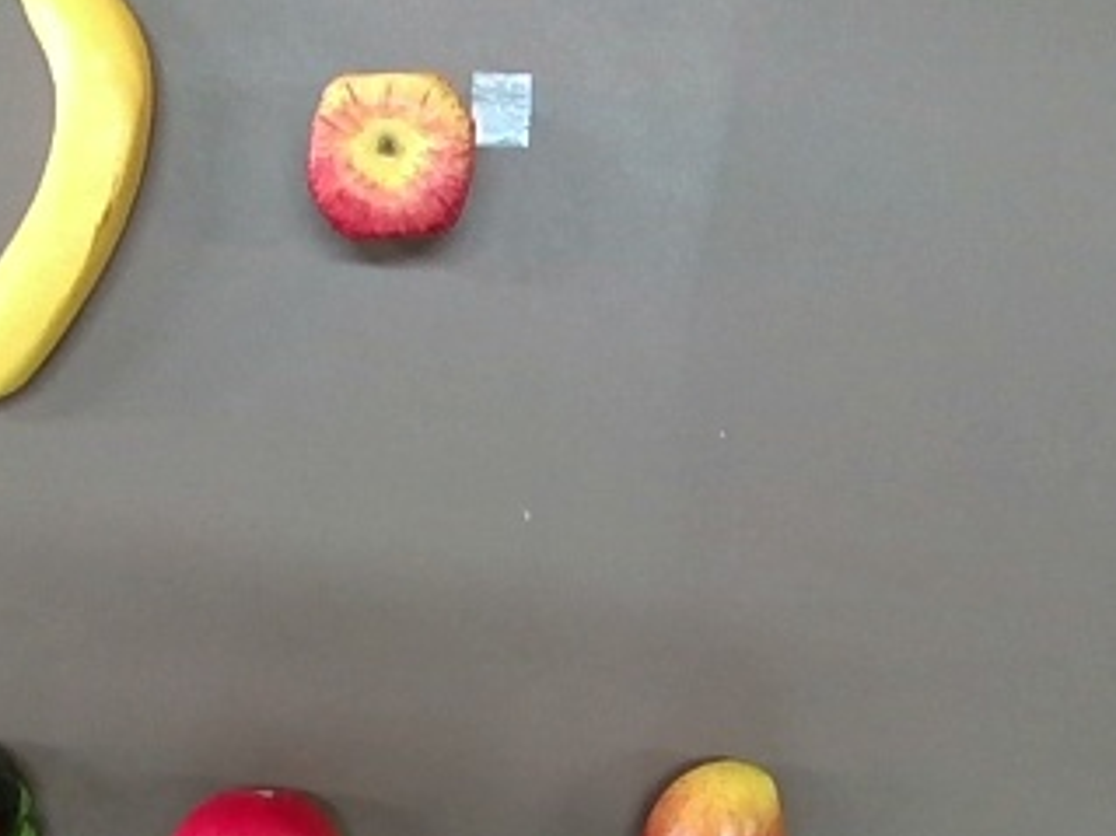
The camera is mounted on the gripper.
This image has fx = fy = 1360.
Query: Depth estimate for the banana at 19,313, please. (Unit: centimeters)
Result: 54.0 centimeters
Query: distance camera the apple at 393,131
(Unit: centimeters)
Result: 49.9 centimeters
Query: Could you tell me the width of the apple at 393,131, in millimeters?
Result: 61 millimeters
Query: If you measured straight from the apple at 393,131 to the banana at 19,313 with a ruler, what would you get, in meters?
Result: 0.167 meters
